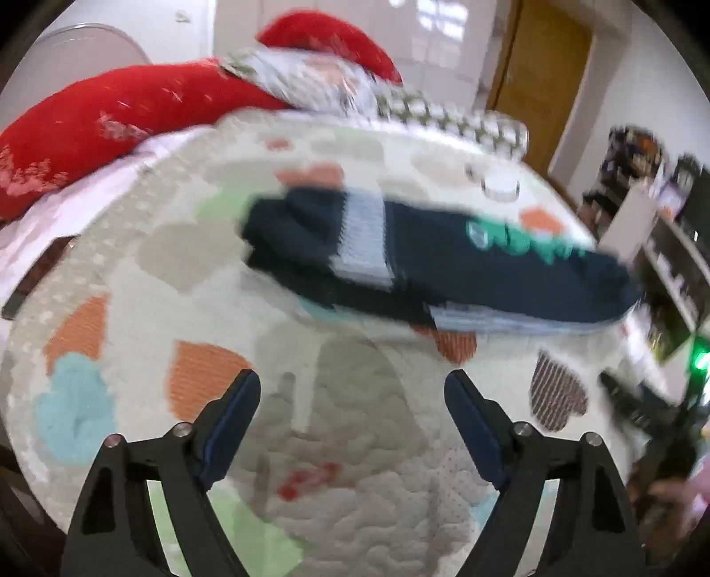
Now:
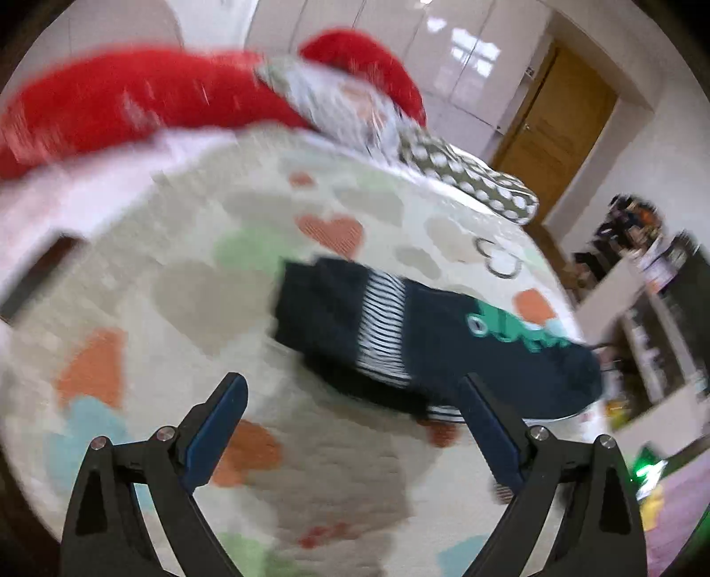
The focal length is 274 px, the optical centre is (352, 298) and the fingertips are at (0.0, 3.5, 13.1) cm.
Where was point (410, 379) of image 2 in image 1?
[399, 282]
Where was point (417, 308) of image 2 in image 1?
[402, 222]
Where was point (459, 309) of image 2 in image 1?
[455, 224]
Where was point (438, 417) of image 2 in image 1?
[440, 325]
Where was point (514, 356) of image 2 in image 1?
[527, 269]
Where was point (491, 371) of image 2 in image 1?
[501, 285]
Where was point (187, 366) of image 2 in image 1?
[164, 308]
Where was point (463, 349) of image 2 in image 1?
[463, 261]
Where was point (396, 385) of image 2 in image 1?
[384, 288]
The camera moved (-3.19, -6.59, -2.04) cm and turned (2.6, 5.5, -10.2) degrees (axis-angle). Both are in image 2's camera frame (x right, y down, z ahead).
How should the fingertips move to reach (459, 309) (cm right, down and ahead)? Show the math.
Same point in image 1: (455, 224)
Lens distortion: too large to triangulate
Depth ≈ 30.8 cm
Right of the camera ≈ 12.8 cm
Down from the camera ≈ 1.3 cm
Offset = (right, down, depth) − fingertips = (12.8, 1.3, 30.8) − (0.0, 3.5, 13.1) = (12.8, -2.2, 17.7) cm
Between the fingers? no
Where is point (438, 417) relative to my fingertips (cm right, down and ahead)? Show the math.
Same point in image 1: (440, 325)
Lens distortion: too large to triangulate
Depth ≈ 21.1 cm
Right of the camera ≈ 7.4 cm
Down from the camera ≈ 10.3 cm
Offset = (right, down, depth) − fingertips = (7.4, 10.3, 21.1) − (0.0, 3.5, 13.1) = (7.4, 6.8, 8.0) cm
Between the fingers? no
